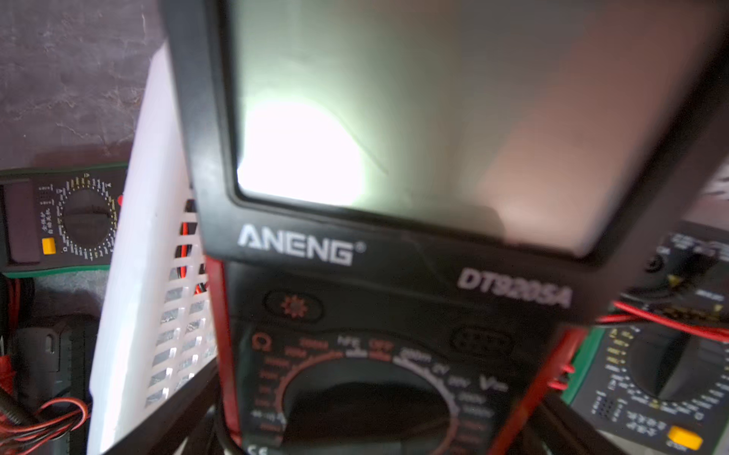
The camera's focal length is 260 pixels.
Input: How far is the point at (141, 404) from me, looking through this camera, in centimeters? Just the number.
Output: 11.9
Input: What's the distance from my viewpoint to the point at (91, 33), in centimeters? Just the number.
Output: 22.5
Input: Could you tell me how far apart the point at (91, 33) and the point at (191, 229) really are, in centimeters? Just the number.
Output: 24.4
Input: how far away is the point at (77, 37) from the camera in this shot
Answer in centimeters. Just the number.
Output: 22.7
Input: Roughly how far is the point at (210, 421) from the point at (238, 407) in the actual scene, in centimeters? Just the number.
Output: 2.1
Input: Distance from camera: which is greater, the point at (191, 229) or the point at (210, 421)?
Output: point at (191, 229)
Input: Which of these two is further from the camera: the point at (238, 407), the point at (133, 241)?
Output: point at (133, 241)
